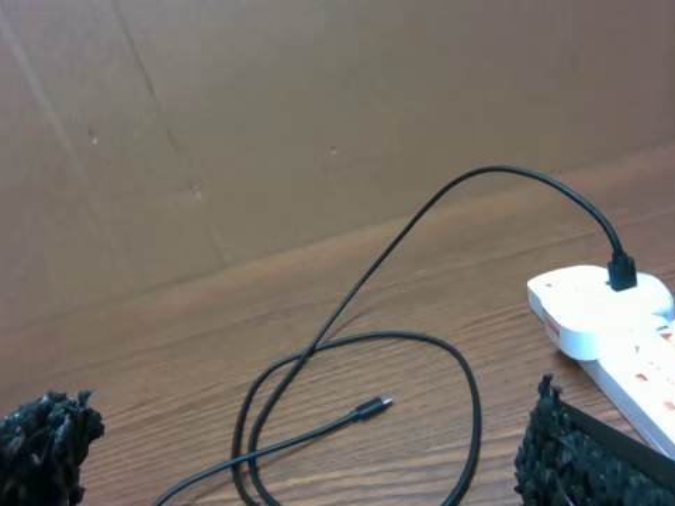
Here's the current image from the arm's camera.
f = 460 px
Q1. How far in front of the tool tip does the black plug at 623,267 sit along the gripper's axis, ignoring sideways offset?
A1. 17.6 centimetres

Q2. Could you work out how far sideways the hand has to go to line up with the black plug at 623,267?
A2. right by 19.0 centimetres

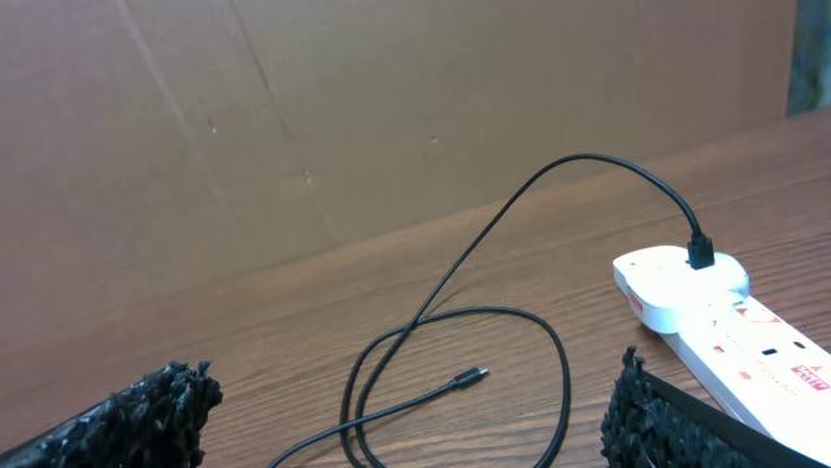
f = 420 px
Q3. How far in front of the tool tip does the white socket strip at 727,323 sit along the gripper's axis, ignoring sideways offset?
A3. 15.4 centimetres

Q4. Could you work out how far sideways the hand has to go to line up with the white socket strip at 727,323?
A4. right by 20.7 centimetres

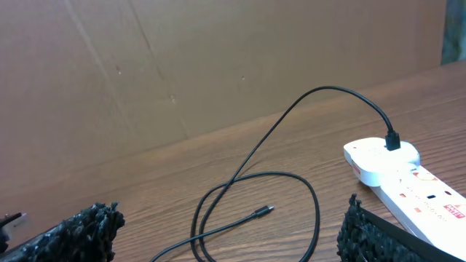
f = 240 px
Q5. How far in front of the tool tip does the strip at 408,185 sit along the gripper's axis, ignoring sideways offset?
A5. 14.8 centimetres

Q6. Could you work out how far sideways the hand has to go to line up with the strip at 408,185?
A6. right by 20.3 centimetres

